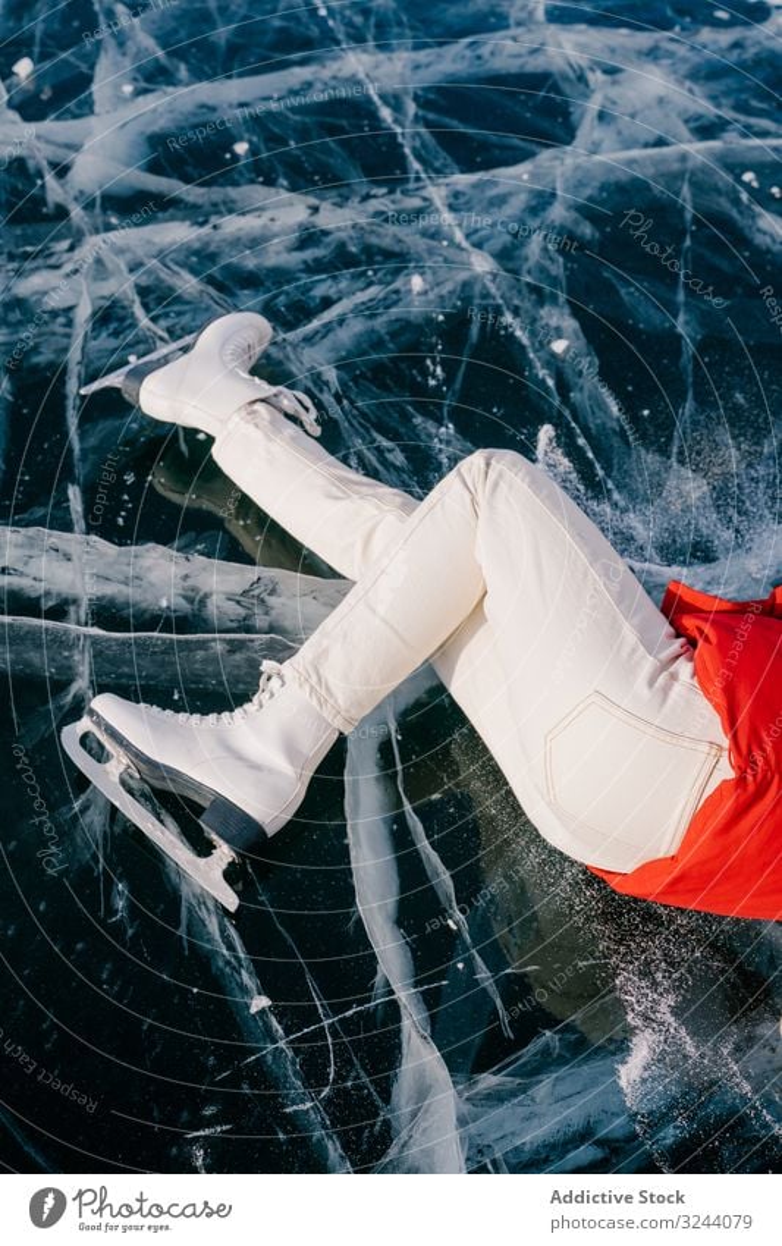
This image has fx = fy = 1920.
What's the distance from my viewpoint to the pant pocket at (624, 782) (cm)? 209.1 cm
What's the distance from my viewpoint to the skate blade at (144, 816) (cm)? 231.8 cm
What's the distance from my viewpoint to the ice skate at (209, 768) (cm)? 224.6 cm
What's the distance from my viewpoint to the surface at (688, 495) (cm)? 260.4 cm
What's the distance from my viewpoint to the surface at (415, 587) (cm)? 220.8 cm
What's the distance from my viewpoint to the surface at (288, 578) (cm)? 249.1 cm
